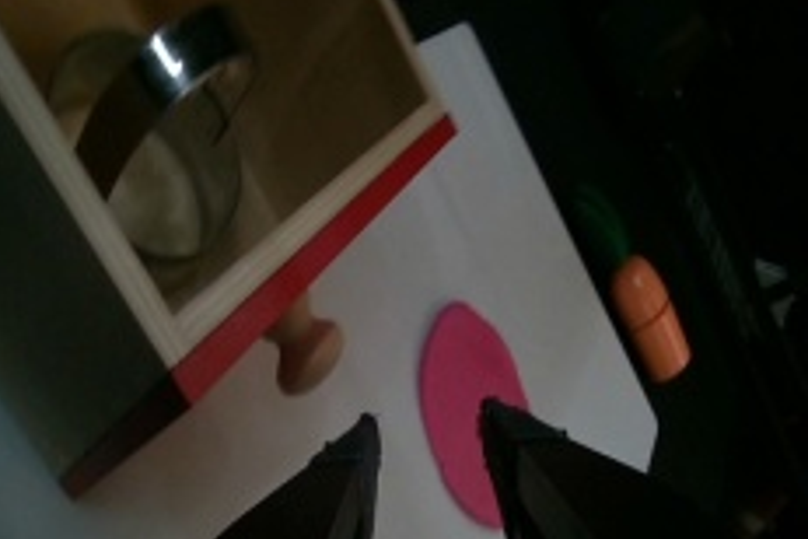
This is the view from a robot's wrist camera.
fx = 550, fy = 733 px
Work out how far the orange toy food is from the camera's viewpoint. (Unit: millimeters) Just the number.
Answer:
410
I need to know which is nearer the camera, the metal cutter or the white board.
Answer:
metal cutter
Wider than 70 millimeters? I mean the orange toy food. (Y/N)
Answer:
N.
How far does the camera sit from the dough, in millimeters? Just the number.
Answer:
262
